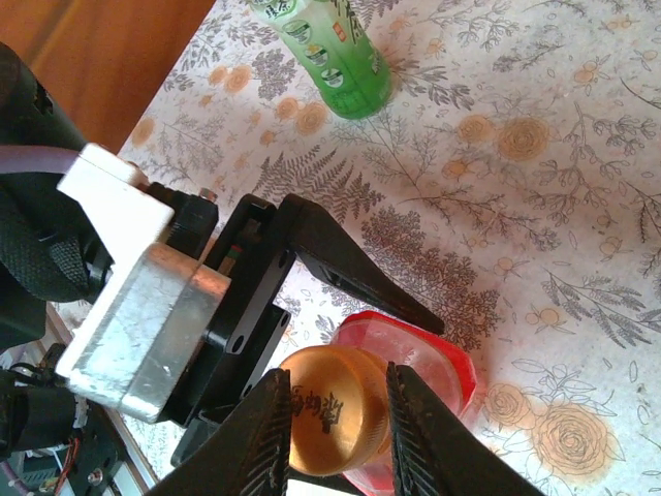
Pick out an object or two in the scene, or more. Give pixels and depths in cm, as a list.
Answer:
- orange cap [331, 413]: 9.2 cm

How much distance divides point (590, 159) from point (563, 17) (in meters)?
0.136

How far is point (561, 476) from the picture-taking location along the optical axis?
24.7cm

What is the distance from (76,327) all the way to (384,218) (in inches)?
16.93

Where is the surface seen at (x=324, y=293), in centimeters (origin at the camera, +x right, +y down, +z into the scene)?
(-0.7, 3.8, 36.3)

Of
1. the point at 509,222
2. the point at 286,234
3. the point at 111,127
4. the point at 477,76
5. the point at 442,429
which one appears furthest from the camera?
the point at 111,127

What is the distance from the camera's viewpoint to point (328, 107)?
40.1 cm

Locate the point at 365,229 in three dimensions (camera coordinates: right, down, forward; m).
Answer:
(0.030, -0.020, 0.363)

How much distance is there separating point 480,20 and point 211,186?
33.1 cm

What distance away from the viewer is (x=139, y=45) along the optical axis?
2.001 feet

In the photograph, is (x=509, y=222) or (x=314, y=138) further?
(x=314, y=138)

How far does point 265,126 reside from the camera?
462mm

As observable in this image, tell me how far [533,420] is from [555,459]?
25mm

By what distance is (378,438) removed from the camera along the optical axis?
0.306ft

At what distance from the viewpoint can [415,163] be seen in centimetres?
35.9

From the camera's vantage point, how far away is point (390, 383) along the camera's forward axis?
86 millimetres

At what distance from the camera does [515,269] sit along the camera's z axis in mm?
295

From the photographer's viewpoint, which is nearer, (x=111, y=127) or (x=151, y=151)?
(x=151, y=151)
